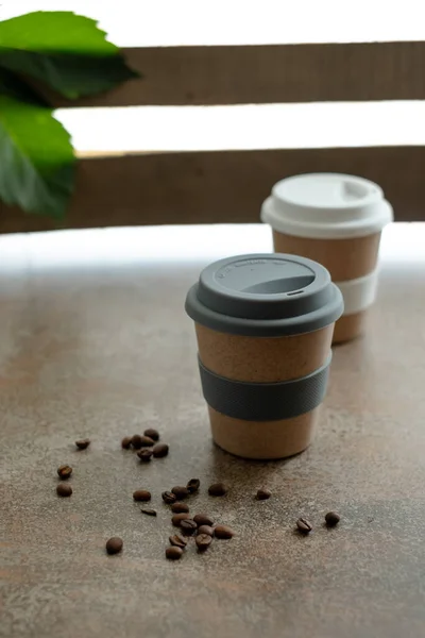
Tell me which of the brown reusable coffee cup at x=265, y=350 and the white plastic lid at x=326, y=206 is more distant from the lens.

The white plastic lid.

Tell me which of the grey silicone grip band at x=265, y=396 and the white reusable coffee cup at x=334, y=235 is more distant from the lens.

The white reusable coffee cup.

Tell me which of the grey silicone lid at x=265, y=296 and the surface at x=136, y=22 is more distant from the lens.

The surface at x=136, y=22.

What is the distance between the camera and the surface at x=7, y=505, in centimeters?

81.2 centimeters.

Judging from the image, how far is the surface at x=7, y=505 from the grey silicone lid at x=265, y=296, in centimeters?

19.9 centimeters.

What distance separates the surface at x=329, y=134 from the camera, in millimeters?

1178 millimeters.

